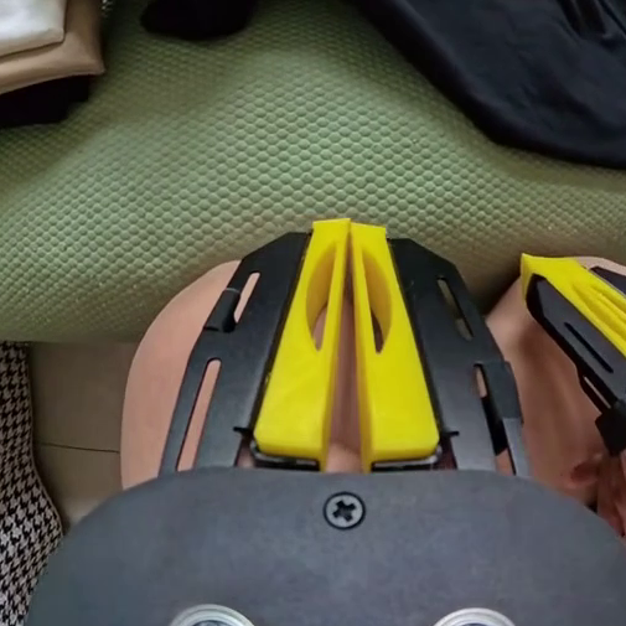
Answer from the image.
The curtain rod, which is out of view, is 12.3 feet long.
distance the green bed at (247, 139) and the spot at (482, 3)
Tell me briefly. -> ~19.4 cm
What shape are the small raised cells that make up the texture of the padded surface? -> They look roughly hexagonal, like a honeycomb.
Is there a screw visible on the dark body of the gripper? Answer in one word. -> Yes
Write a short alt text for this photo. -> Gripper facing a textured surface with clothes
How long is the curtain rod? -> The curtain rod is 12.3 feet long.
